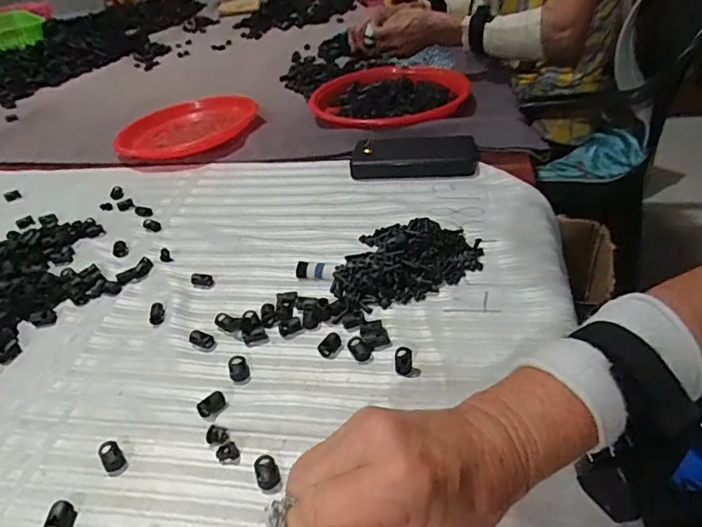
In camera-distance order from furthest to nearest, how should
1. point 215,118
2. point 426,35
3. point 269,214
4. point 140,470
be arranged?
1. point 215,118
2. point 426,35
3. point 269,214
4. point 140,470

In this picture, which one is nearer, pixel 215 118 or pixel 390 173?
pixel 390 173

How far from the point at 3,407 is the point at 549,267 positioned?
469 millimetres

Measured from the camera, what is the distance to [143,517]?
32.4 centimetres

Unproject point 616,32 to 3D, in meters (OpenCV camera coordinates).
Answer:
(0.350, -0.304, 0.666)

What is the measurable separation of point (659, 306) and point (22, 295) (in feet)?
1.738

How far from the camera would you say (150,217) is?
0.612 metres

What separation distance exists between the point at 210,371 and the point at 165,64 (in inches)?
35.02

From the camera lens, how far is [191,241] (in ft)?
1.868

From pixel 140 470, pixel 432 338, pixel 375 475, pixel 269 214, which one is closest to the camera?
pixel 375 475

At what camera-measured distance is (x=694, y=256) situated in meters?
1.172

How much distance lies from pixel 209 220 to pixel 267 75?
442 mm

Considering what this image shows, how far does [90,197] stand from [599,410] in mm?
638

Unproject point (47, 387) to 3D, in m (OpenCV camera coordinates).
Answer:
(-0.246, 0.101, 0.412)

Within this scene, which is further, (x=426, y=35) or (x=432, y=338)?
(x=426, y=35)

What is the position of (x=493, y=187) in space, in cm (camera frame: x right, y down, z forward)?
(15.4, -8.2, 54.6)

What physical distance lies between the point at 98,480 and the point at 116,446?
0.076 feet

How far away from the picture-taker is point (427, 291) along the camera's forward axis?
1.473ft

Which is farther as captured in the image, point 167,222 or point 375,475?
point 167,222

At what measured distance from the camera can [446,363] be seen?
15.38 inches

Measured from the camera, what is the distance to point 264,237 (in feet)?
1.827

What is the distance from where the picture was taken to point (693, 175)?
3.513 feet

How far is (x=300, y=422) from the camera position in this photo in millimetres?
361
